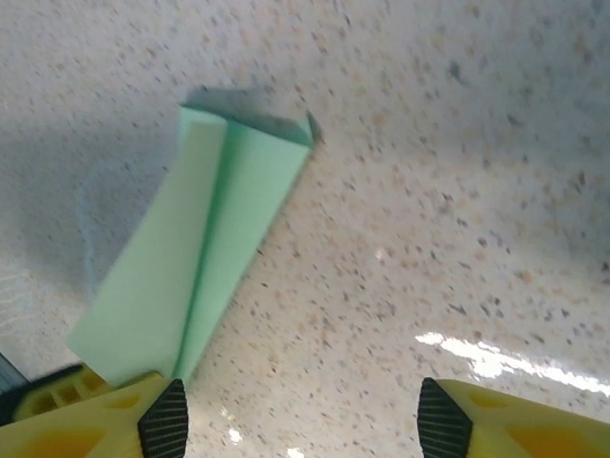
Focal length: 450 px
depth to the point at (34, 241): 15.2 inches
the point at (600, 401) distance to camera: 4.6 inches
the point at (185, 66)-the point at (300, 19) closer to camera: The point at (300, 19)
